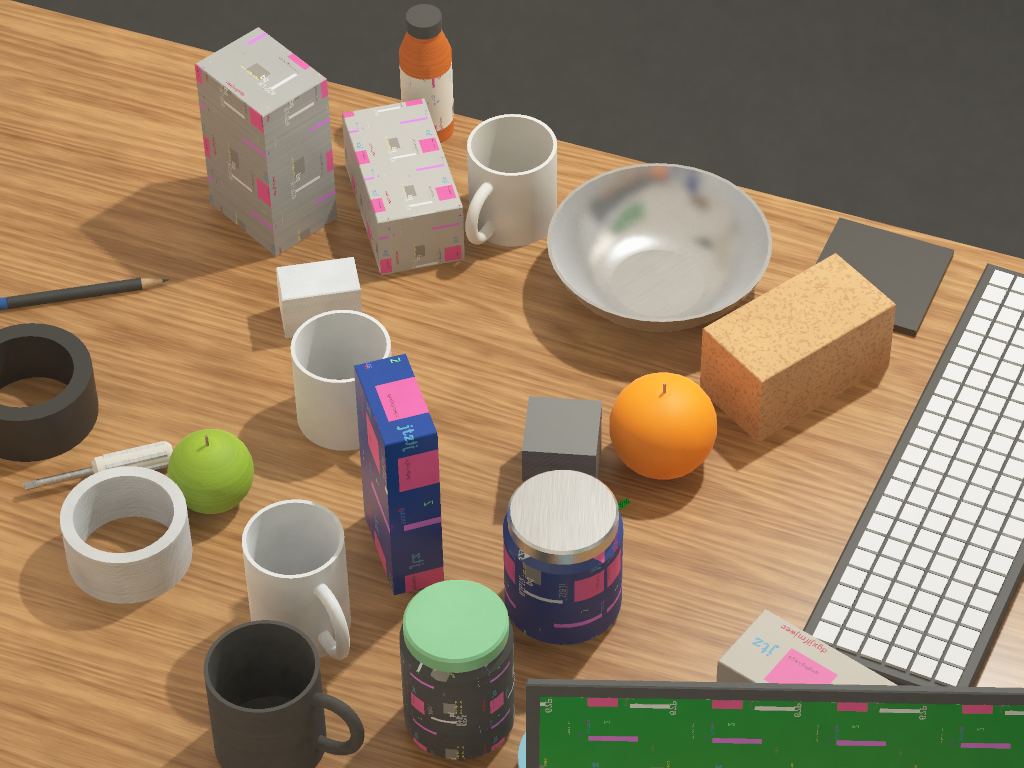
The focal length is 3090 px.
distance camera the bottle at (x=428, y=67)
Options: 128 cm | 259 cm
Answer: 259 cm
From where the camera is, is pixel (x=699, y=721) the more distant one compared to the screwdriver at (x=122, y=458)?
Options: Yes | No
Answer: No
Which sits closer to the camera, pixel (x=804, y=193) or pixel (x=357, y=286), in this frame?
Options: pixel (x=804, y=193) | pixel (x=357, y=286)
Answer: pixel (x=357, y=286)
Is the mug at (x=266, y=681) more distant from the camera than 400 cm?
Options: No | Yes
Answer: No
How much distance separates the camera from pixel (x=3, y=635)?
Options: 77 cm | 397 cm | 133 cm | 230 cm
Answer: 230 cm
Please give distance of pixel (x=1008, y=541) from pixel (x=345, y=352).
Options: 33 cm | 54 cm | 88 cm
Answer: 54 cm
How far off is pixel (x=448, y=625) from whoever took this picture?
Options: 68 cm | 215 cm | 38 cm | 121 cm
Answer: 215 cm
What's the z-distance of pixel (x=345, y=352) from the camera?
Options: 425 cm | 244 cm
Answer: 244 cm
